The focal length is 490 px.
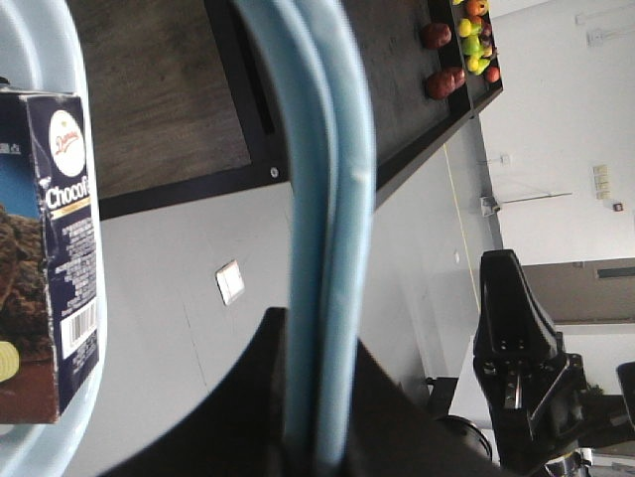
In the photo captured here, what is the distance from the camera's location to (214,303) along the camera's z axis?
148.2cm

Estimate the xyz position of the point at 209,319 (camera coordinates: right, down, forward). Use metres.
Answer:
(-0.283, 0.303, 1.456)

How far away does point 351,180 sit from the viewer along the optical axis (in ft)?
0.242

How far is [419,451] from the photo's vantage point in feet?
0.210

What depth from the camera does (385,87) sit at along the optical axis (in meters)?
1.078

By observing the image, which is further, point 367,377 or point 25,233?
point 25,233

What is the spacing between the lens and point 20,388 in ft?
0.611

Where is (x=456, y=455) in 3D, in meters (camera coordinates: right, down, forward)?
(0.019, 0.031, 0.063)

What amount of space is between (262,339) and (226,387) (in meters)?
0.018

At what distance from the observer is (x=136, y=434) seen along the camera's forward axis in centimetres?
118.2

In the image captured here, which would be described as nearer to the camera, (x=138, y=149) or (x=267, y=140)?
(x=267, y=140)

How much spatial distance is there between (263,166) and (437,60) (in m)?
1.007

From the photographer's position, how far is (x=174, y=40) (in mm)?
761

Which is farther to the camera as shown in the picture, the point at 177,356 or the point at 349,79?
the point at 177,356

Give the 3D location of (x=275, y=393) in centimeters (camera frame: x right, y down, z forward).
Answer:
(-0.5, 2.8, 7.9)

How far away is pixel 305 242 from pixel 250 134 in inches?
27.27

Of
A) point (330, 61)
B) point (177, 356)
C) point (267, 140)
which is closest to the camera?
point (330, 61)

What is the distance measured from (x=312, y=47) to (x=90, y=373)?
0.639ft

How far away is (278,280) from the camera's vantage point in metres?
1.794

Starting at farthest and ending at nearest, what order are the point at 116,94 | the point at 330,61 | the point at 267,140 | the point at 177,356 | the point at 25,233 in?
the point at 177,356 > the point at 116,94 > the point at 267,140 > the point at 25,233 > the point at 330,61

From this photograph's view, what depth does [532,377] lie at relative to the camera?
1.051ft

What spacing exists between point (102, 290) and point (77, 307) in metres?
0.027

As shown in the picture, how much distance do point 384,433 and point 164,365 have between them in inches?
51.98
